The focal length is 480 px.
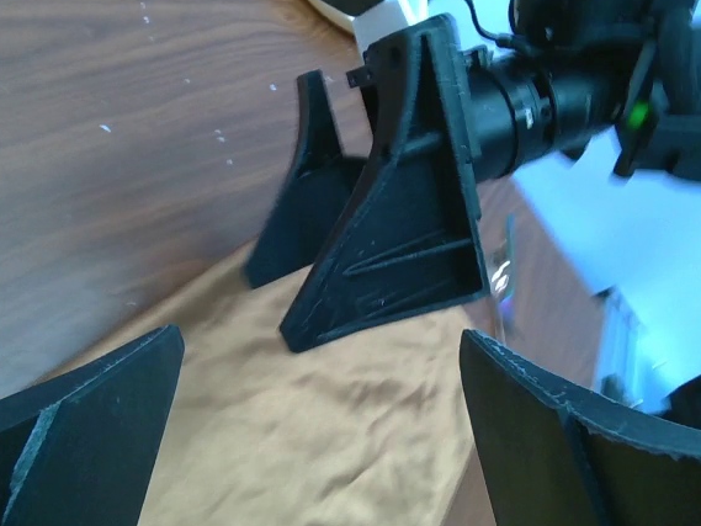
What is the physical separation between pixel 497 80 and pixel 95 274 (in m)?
0.224

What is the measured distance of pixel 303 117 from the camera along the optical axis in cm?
26.1

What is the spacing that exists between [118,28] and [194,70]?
5.6cm

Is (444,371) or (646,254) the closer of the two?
(444,371)

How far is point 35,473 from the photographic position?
0.077 m

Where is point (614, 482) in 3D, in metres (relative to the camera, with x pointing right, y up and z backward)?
(0.037, -0.031, -0.067)

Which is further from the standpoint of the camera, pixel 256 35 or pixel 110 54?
pixel 256 35

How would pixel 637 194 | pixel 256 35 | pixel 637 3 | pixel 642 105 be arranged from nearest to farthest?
pixel 637 3, pixel 642 105, pixel 256 35, pixel 637 194

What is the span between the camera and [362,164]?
0.274 meters

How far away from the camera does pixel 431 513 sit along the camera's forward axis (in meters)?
0.334

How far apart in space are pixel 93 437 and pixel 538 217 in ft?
2.308

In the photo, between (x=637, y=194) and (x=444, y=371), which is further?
(x=637, y=194)

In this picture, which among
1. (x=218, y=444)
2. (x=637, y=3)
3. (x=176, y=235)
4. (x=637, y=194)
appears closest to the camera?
(x=637, y=3)

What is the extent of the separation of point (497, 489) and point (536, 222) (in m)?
0.634

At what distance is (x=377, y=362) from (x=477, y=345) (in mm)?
234

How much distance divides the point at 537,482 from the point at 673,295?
76.8cm

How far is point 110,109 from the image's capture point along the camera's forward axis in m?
0.301

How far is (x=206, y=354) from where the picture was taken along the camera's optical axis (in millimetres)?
275

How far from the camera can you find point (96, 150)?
283mm

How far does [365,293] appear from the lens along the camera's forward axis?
186 millimetres

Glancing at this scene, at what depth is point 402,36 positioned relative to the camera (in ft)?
0.509

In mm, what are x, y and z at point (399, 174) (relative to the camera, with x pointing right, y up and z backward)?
(18, 32, -175)

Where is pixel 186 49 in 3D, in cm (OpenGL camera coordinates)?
(-12.7, 16.5, -36.8)
